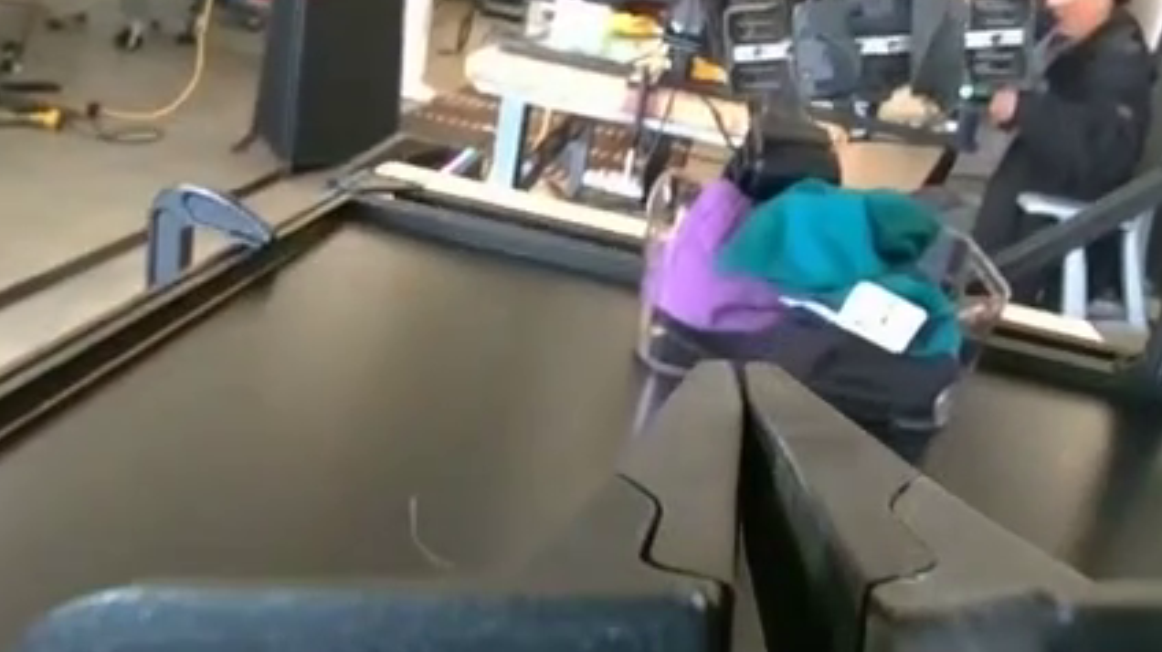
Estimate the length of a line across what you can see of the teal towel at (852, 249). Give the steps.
Physical size ≈ 14.5 cm
Edges: (756, 206), (944, 290)
Apparent size = √((944 - 756)² + (290 - 206)²) = 206 px
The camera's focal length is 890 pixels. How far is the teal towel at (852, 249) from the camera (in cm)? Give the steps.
Depth = focal length · physical size / apparent size = 890 · 14.5 / 206 = 62.6 cm
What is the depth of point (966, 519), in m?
0.067
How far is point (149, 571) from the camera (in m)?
0.371
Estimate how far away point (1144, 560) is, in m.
0.523
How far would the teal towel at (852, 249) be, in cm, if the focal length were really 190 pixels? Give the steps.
Depth = focal length · physical size / apparent size = 190 · 14.5 / 206 = 13.4 cm
